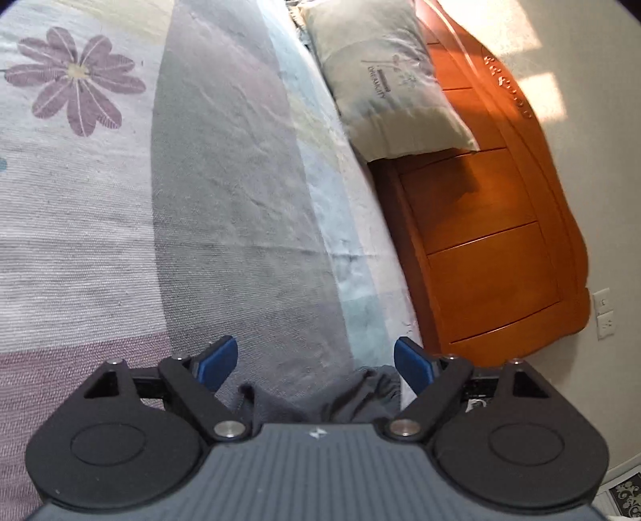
For this image, determine the depth of the surface at 204,193.
Roughly 20.5 cm

For this image, determine the depth of the surface at 174,270.
Roughly 16.4 cm

For this image, determine the depth of the surface at 568,253.
Roughly 70.2 cm

For this image, determine the depth of the surface at 121,273.
Roughly 13.1 cm

